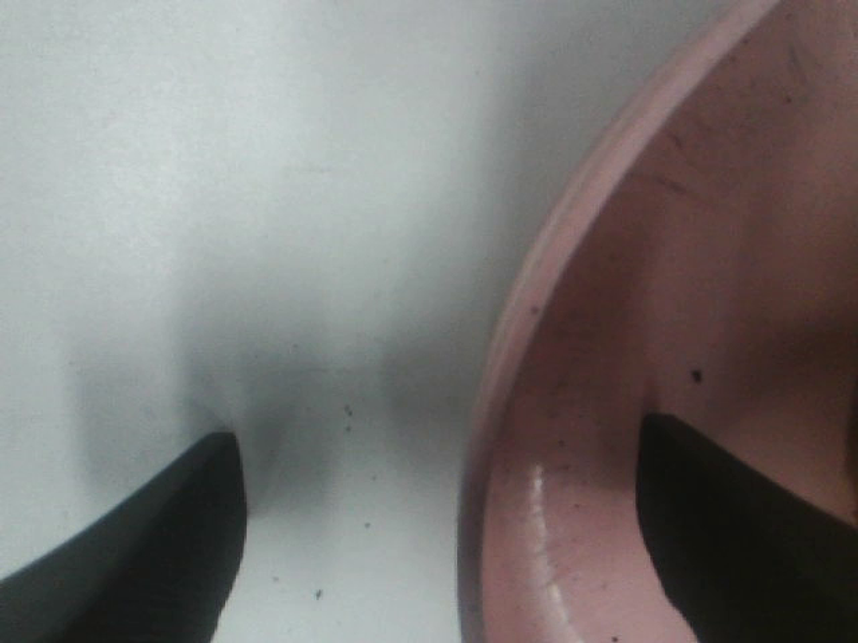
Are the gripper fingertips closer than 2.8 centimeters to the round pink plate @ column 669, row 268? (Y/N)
N
